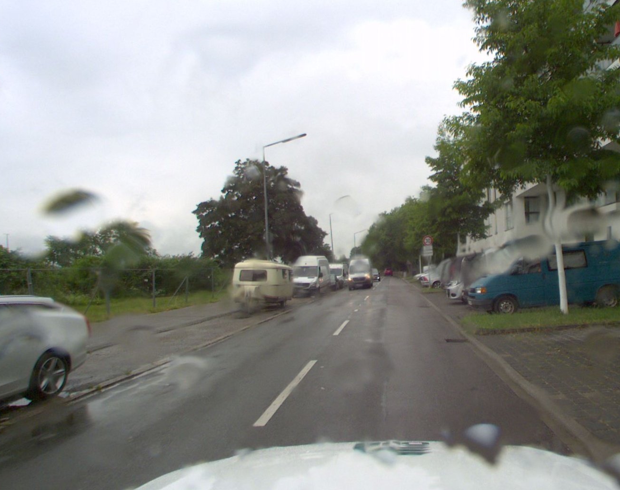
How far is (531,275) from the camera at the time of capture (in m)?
12.0

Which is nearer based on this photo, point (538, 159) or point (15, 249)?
point (538, 159)

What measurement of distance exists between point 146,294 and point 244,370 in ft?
103

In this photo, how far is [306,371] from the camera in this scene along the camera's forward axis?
6951 millimetres

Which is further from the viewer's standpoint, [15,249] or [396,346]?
[15,249]

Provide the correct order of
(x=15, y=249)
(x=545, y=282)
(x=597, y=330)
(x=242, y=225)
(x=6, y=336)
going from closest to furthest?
(x=6, y=336), (x=597, y=330), (x=545, y=282), (x=15, y=249), (x=242, y=225)

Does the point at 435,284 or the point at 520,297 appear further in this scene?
the point at 435,284

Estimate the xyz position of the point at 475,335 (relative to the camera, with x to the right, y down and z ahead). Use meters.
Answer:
(3.57, 1.91, 9.37)

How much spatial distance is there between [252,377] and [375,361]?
1914mm

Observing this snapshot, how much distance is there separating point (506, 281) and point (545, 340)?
4242mm

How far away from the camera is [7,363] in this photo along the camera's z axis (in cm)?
629

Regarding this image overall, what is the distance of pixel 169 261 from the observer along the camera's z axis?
39614mm

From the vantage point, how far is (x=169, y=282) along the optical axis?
3926 cm

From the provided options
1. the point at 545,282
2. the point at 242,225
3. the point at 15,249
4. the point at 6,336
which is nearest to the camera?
the point at 6,336

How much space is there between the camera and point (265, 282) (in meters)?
20.1

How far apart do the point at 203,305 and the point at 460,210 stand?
652 inches

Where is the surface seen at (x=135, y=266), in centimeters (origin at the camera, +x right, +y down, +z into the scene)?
(-1222, 161, 3582)

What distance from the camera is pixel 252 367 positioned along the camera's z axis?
7.64 metres

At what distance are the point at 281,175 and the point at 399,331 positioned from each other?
192 ft

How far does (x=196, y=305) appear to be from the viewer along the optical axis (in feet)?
80.1

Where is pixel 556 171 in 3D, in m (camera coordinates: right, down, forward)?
(5.32, -1.57, 9.28)

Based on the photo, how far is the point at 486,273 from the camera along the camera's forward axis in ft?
41.8

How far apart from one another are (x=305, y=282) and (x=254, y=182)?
123 ft
